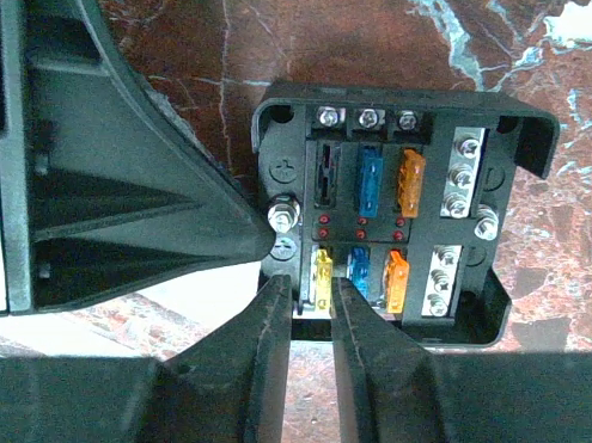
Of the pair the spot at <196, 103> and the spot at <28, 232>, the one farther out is the spot at <196, 103>.
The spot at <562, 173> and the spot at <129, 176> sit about 0.149 metres from each other.
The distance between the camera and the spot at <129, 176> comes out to 0.127 metres.
